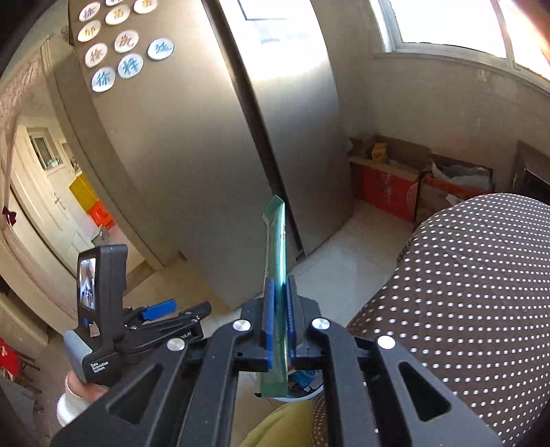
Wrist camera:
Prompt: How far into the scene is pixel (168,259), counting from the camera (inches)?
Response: Looks like 57.6 inches.

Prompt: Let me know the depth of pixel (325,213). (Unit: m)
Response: 1.095 metres or so.

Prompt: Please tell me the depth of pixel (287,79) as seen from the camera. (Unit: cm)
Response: Depth: 64.4 centimetres.

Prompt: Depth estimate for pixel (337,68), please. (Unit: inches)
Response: About 40.5 inches.

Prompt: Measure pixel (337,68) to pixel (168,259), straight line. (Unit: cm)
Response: ~181.6 centimetres

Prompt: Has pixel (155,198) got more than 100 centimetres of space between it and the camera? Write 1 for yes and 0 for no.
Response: 0

